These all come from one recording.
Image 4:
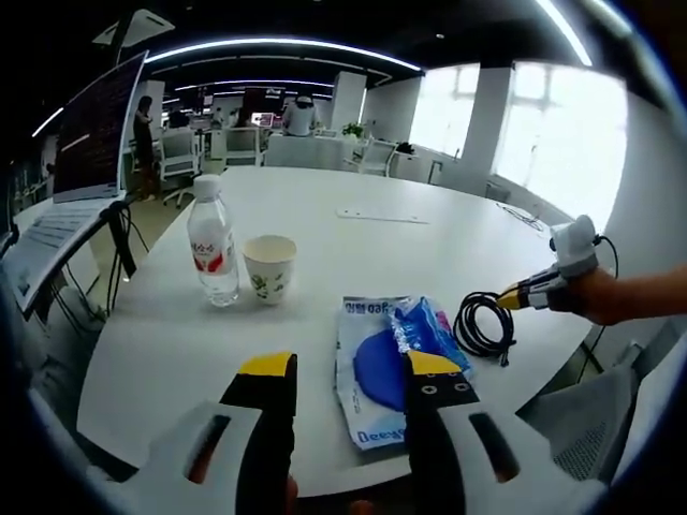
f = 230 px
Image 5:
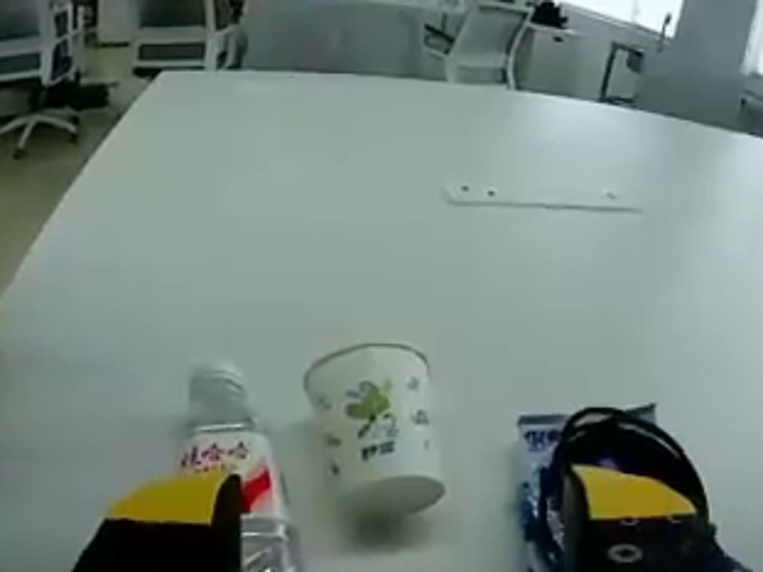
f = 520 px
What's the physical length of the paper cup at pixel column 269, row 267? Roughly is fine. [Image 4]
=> ~0.09 m
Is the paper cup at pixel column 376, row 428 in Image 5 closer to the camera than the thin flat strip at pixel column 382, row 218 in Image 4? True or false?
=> True
